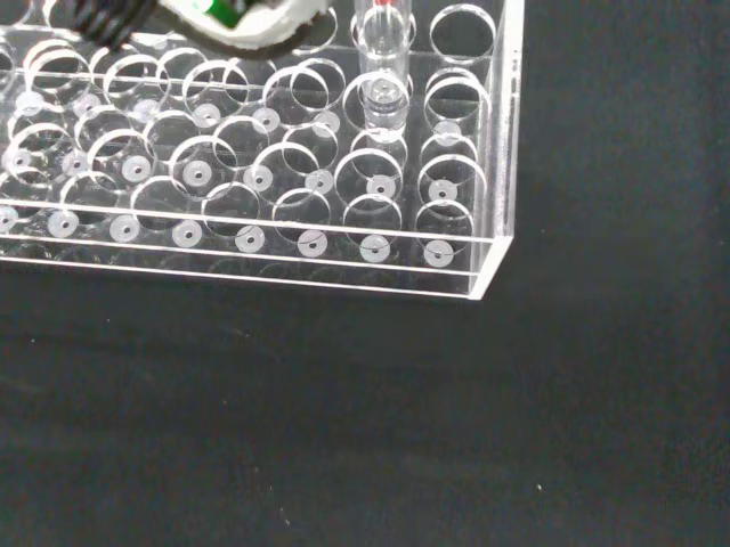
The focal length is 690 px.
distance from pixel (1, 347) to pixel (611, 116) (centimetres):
25
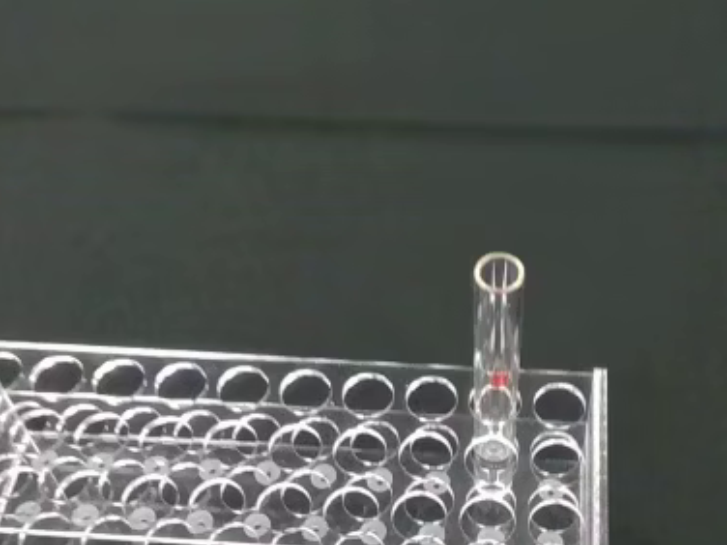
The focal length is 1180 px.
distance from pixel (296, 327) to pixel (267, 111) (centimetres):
15
